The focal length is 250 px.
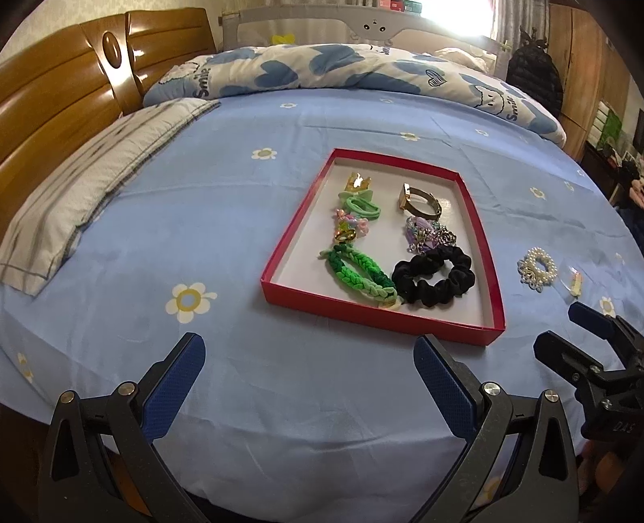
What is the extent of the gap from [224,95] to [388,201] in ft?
2.495

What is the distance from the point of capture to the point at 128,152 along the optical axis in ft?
1.236

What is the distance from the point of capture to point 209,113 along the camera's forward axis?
1.969 feet

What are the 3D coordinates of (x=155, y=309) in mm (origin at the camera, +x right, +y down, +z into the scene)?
(-157, 46, 196)

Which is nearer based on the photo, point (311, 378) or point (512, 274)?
point (311, 378)

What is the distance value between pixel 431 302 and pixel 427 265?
1.50 inches

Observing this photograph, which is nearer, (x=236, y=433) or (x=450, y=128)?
(x=236, y=433)

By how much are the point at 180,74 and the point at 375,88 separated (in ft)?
2.386

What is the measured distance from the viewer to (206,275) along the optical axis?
228 millimetres

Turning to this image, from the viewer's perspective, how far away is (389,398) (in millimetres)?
157

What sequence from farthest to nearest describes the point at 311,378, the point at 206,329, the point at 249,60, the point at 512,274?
1. the point at 249,60
2. the point at 512,274
3. the point at 206,329
4. the point at 311,378

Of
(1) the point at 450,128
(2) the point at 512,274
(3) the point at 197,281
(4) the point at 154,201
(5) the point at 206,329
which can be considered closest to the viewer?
(5) the point at 206,329

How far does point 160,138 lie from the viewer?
460 mm

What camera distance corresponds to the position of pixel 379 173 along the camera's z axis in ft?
1.220

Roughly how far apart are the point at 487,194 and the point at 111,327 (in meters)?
0.561

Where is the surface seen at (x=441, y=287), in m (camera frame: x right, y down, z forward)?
(0.108, 0.023, 0.208)

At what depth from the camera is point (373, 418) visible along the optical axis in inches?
5.79

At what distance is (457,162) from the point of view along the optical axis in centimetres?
42.0

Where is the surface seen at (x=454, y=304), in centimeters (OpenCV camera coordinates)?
(12.8, 4.0, 21.4)

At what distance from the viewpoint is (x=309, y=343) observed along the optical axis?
187 mm

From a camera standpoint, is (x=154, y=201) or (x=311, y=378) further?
(x=154, y=201)

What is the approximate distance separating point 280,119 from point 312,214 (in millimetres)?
373

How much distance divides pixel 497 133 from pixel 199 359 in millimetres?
967
